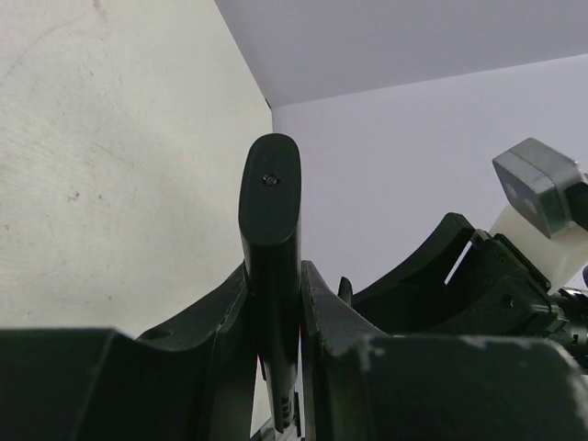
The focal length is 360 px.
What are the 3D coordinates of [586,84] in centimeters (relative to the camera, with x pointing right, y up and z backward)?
(69.7, 33.1, -84.6)

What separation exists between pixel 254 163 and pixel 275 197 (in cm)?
1.1

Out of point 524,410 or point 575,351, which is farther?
point 575,351

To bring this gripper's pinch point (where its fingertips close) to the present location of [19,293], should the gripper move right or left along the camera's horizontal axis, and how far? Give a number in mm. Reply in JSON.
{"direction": "left", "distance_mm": 153}

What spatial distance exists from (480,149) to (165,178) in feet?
2.515

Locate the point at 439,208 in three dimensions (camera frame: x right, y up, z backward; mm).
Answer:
(348, 39, -849)

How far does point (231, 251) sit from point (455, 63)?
72.8 centimetres

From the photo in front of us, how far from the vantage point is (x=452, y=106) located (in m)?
0.899

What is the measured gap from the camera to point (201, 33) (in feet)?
1.758

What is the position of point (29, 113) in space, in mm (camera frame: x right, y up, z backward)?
(-168, 71, -229)

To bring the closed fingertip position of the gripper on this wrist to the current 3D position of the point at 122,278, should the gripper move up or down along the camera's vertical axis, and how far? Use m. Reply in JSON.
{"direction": "down", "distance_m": 0.028}

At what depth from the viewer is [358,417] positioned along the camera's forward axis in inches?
1.16

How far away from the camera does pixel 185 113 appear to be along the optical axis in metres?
0.450

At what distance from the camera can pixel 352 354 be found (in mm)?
33

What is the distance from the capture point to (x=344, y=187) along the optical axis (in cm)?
90.9

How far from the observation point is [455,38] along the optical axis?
792 mm

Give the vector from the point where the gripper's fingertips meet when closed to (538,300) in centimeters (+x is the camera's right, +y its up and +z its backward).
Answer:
(12.3, -1.9, -2.1)

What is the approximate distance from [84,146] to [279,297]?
0.827ft

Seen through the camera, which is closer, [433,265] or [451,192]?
[433,265]

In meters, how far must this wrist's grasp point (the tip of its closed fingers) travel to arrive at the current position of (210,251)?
0.346

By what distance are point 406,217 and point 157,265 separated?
652 millimetres

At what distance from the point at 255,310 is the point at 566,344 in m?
0.205

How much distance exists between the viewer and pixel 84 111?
0.276 metres

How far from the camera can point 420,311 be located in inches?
9.78

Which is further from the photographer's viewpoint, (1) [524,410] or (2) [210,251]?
(2) [210,251]

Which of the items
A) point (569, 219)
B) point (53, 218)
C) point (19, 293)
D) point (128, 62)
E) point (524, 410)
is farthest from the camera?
point (128, 62)

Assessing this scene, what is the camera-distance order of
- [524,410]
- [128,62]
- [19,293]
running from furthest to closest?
[128,62] → [19,293] → [524,410]
